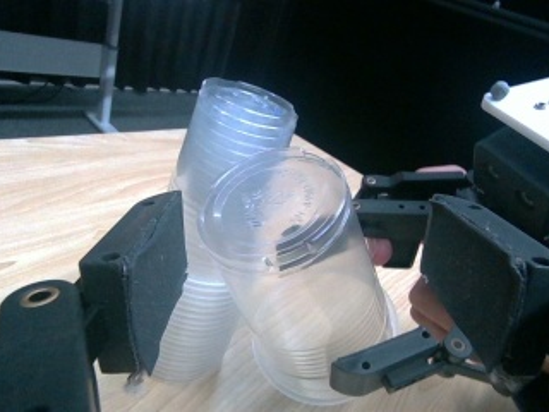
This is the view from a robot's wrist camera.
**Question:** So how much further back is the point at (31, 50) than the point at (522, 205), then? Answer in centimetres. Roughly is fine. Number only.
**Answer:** 127

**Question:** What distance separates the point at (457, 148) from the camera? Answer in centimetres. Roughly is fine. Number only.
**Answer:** 114

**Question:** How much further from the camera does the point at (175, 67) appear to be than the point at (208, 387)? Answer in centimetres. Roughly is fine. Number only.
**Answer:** 221

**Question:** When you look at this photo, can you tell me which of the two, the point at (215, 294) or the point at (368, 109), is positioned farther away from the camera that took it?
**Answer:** point at (368, 109)

